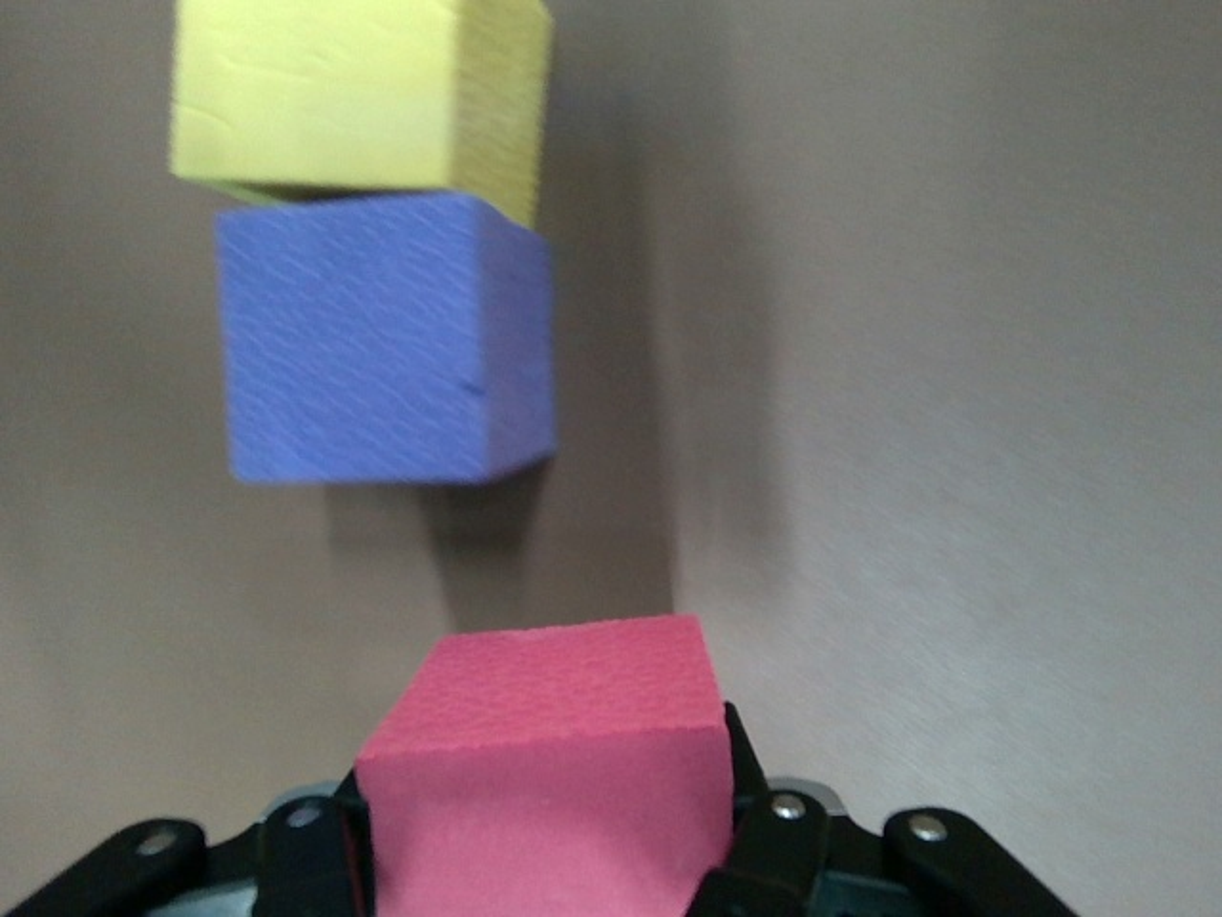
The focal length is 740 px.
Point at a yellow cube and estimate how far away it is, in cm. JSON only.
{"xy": [354, 98], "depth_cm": 14.6}
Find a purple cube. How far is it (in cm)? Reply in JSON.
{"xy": [384, 335], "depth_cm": 14.9}
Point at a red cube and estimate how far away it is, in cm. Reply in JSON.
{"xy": [545, 755], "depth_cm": 11.1}
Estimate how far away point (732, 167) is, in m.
0.193
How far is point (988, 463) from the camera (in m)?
0.190
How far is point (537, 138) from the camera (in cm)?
19.5
